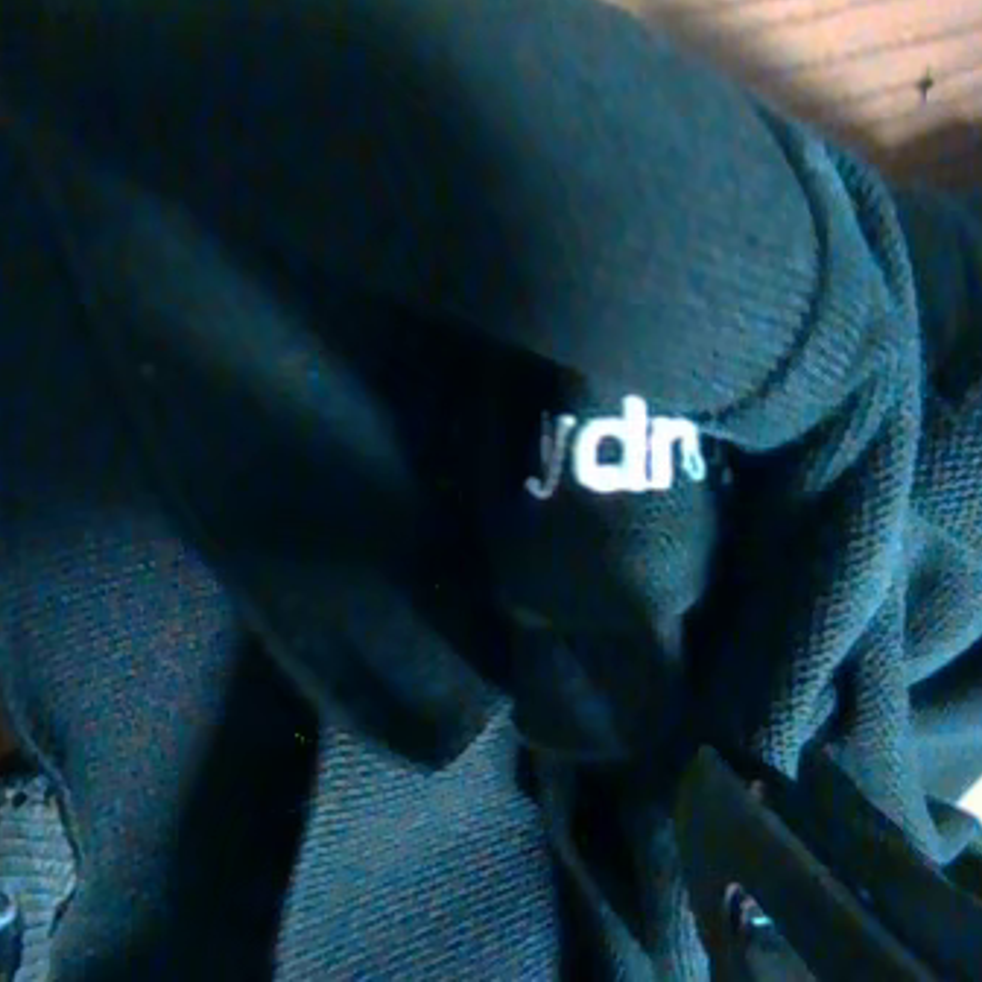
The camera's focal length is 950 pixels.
**Hit the logo @ [653, 445] from its right side, as seen in the image: would it move toward the picture's middle?**
Yes

**If the image were rotated by two quarter turns, would the logo @ [653, 445] sit on the left or right?**
Left

